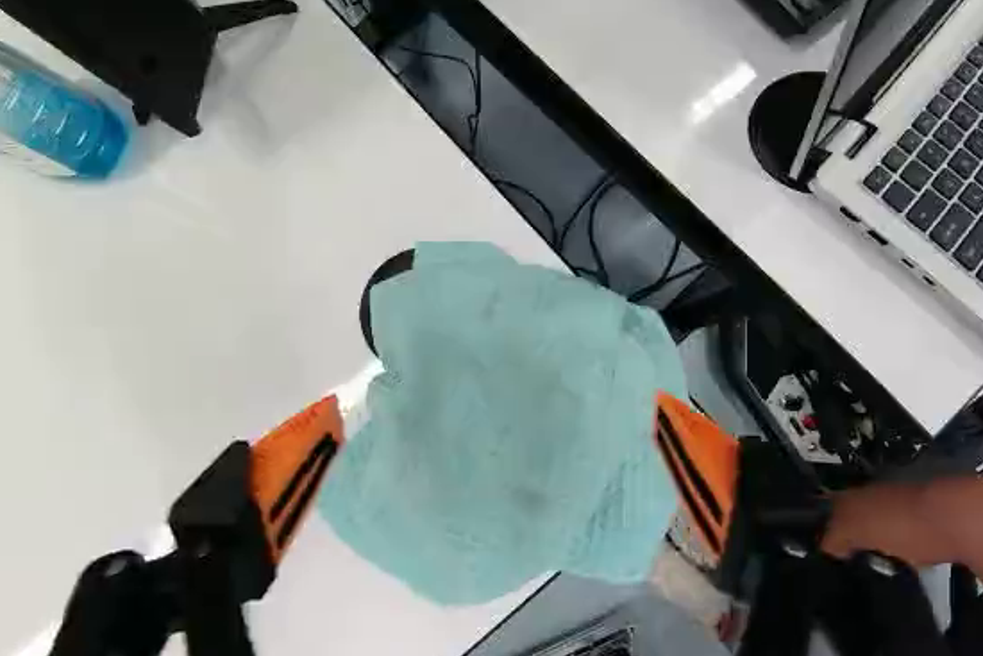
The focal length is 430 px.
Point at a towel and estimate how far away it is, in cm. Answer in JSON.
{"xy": [501, 406], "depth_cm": 24.4}
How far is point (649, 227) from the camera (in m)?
1.05
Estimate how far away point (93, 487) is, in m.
0.30
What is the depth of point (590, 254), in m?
1.05
